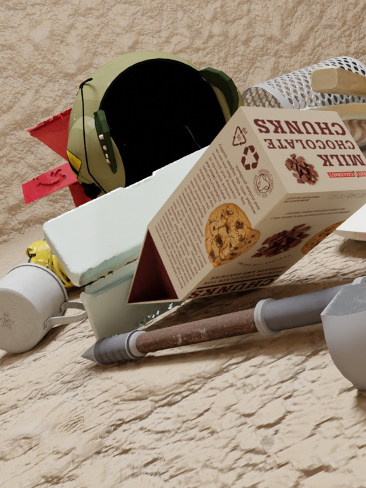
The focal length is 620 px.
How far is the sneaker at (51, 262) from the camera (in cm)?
85.8
